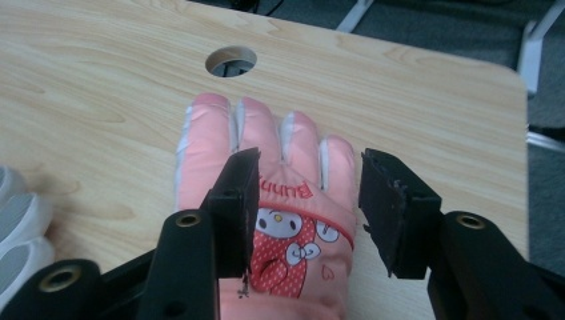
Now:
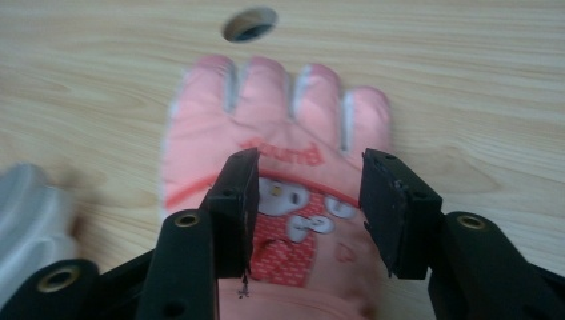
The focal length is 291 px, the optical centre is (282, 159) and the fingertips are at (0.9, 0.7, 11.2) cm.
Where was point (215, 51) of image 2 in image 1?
[198, 81]
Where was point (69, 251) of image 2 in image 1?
[49, 256]
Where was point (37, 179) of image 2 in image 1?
[18, 184]
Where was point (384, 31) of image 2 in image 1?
[343, 90]
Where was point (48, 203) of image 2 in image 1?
[29, 208]
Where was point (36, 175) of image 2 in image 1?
[15, 179]
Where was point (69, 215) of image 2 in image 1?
[47, 221]
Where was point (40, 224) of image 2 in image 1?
[20, 228]
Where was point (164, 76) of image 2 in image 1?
[146, 96]
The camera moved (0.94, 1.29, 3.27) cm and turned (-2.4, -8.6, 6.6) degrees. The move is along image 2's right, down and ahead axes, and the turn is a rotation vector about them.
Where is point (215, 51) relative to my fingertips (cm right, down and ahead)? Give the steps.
Match in image 1: (198, 81)
Lens distortion: small
Corrected for the turn = (198, 81) rotated by (2.4, 8.6, -6.6) degrees = (234, 78)
Shift in y = 78 - 51 = 27 px
Pixels from centre = 78 - 159 = -81 px
Depth = (focal length * move down - pixels from centre * move ahead) / shift = (291 * 1.29 - (-81) * 3.27) / 27 = (375.39 - (-264.87)) / 27 = 640.26 / 27 = 23.7 cm
Right of the camera = (x - centre x) * depth / focal length = (215 - 282) * 23.7 / 291 = -5.5 cm
Down from the camera = (y - centre y) * depth / focal length = (51 - 159) * 23.7 / 291 = -8.8 cm
From the fingertips = (right, down, depth) - fingertips = (-5.5, -8.8, 23.7) - (0.9, 0.7, 11.2) = (-6.4, -9.5, 12.5) cm
Is that point where the fingertips would close? no
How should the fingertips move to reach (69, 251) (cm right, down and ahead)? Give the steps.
Match in image 1: (49, 256)
Lens distortion: small
Corrected for the turn = (49, 256) rotated by (2.4, 8.6, -6.6) degrees = (126, 255)
Shift in x = 126 - 69 = 57 px
Pixels from centre = 126 - 282 = -156 px
Depth = (focal length * move right - pixels from centre * move ahead) / shift = (291 * 0.94 - (-156) * 3.27) / 57 = (273.54 - (-510.12)) / 57 = 783.66 / 57 = 13.7 cm
Right of the camera = (x - centre x) * depth / focal length = (69 - 282) * 13.7 / 291 = -10.0 cm
Down from the camera = (y - centre y) * depth / focal length = (251 - 159) * 13.7 / 291 = 4.3 cm
From the fingertips = (right, down, depth) - fingertips = (-10.0, 4.3, 13.7) - (0.9, 0.7, 11.2) = (-10.9, 3.6, 2.5) cm
Is that point where the fingertips would close? no
